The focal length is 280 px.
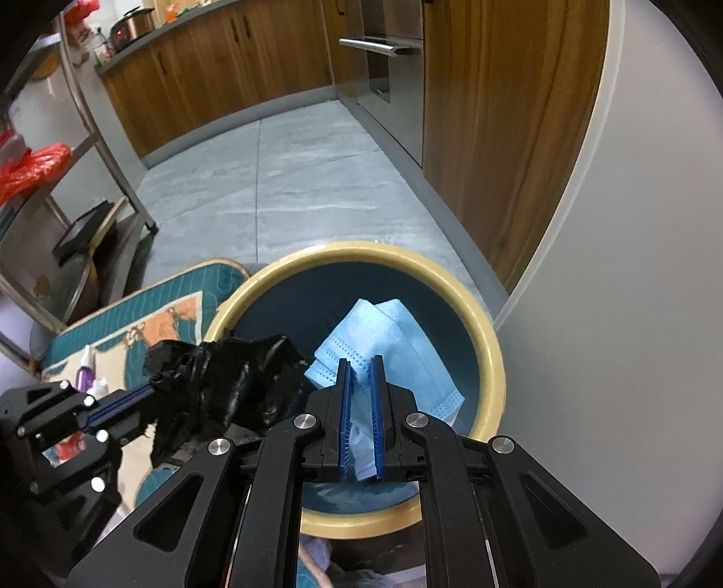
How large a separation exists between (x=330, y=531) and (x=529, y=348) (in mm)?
219

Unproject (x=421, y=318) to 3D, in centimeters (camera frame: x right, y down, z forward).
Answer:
(6.0, 1.9, 27.6)

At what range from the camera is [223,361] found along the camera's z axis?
140mm

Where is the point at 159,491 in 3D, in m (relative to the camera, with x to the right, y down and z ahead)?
(-0.050, 0.047, 0.042)

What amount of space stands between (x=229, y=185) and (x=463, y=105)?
0.827 metres

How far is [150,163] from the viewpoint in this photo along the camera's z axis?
1151mm

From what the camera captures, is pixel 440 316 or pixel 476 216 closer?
pixel 440 316

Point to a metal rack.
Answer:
(88,113)

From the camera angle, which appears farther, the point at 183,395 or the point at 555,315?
the point at 555,315

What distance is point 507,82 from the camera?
227 mm

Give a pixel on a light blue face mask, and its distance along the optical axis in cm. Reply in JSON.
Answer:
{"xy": [384, 344], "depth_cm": 13.2}

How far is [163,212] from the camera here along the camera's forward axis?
33.40 inches

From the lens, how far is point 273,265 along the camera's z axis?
10.52 inches

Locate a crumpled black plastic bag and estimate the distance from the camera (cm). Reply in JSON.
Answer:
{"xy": [226, 385], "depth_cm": 13.6}

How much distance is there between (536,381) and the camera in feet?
0.693

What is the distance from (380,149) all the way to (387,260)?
776 mm

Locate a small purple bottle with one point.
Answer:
(84, 371)

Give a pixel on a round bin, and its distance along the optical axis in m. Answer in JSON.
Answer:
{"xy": [490, 362], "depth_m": 0.194}

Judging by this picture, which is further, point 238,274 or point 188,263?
point 188,263

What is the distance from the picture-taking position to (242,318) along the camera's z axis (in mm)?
253

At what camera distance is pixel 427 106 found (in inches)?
17.43

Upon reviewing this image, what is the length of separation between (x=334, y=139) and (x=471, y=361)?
1.020 meters
